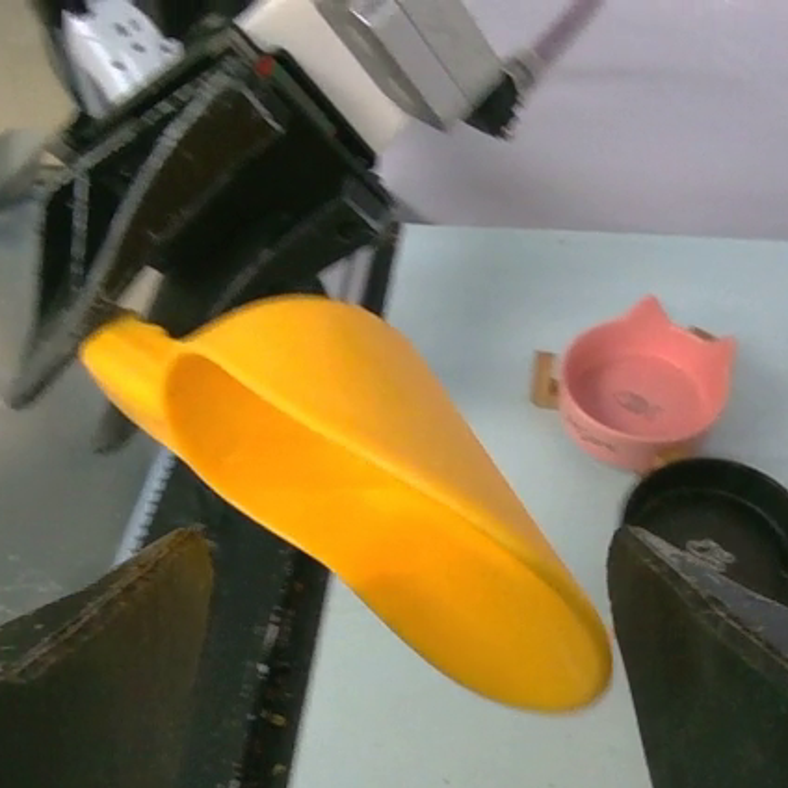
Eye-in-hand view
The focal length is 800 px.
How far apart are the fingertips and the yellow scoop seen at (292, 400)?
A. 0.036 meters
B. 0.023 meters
A. 0.036 meters
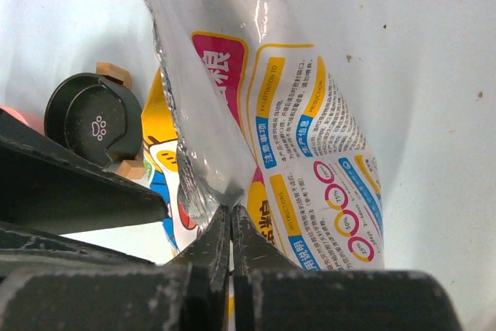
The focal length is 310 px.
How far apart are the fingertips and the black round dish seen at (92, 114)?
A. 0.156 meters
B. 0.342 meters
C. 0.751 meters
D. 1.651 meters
B. 0.342 meters
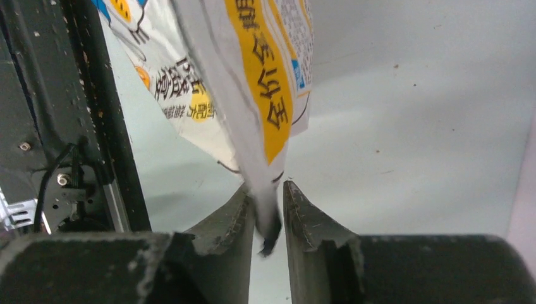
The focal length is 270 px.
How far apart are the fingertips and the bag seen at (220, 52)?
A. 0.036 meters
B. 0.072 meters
B. 0.072 meters
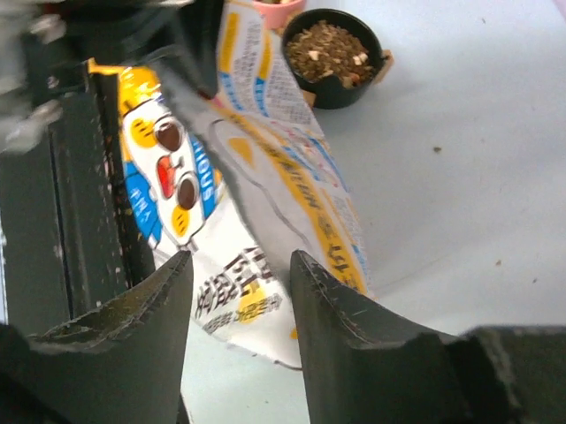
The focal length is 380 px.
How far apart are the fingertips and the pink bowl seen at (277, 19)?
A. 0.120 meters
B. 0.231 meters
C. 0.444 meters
C. 0.444 meters
